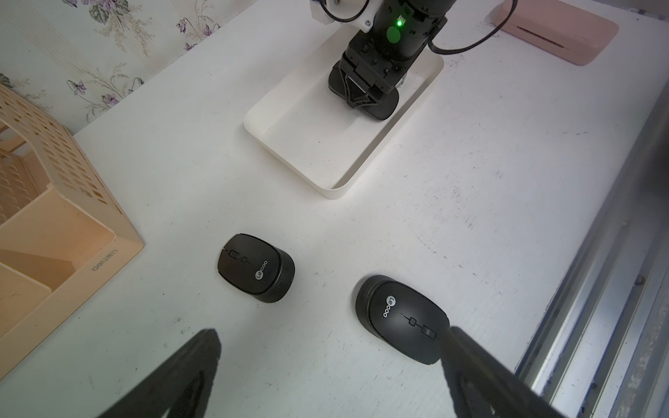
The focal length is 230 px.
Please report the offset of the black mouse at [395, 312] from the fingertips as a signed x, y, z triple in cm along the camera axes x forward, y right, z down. [14.1, 6.6, 5.0]
